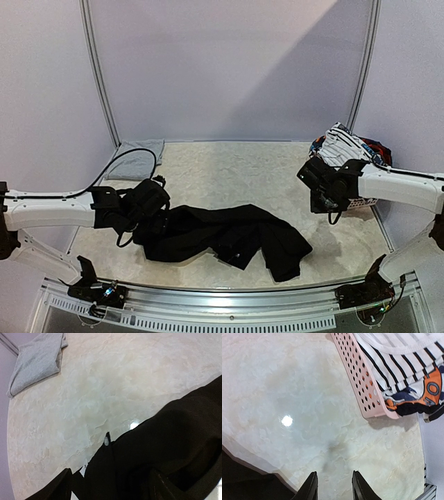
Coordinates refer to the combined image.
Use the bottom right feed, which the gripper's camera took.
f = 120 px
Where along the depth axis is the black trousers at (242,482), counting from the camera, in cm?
around 14.2 centimeters

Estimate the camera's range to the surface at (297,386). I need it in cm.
around 20.9 centimeters

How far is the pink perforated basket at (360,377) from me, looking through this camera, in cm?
around 18.4 centimeters

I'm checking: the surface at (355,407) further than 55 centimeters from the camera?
no

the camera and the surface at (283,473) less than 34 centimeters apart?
yes

